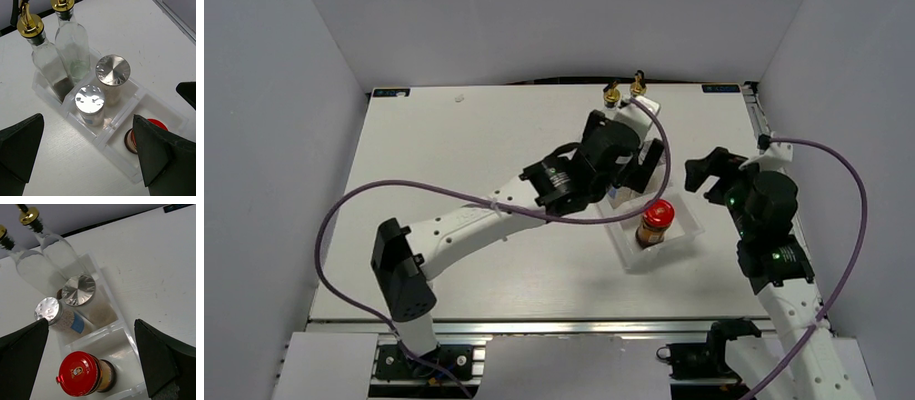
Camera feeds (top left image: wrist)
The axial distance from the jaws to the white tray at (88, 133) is 10 centimeters.
